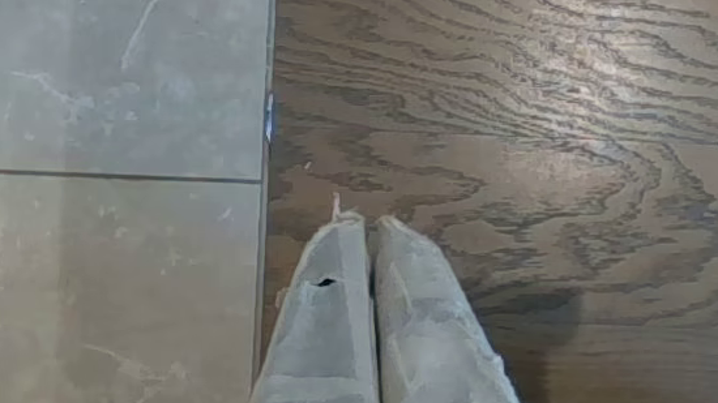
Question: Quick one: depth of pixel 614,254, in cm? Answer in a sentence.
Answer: From the viewpoint of this photo, pixel 614,254 is 59.4 cm away.

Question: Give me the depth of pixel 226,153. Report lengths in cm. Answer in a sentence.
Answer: Looking through the camera, pixel 226,153 is about 58.3 cm away.

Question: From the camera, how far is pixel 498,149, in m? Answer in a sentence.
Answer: The camera is separated from pixel 498,149 by 0.595 m.

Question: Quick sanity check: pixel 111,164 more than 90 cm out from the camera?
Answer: no

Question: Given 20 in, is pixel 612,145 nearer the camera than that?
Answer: no

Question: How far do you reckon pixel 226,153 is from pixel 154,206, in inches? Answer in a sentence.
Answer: The actual distance between pixel 226,153 and pixel 154,206 is close to 2.5 in.

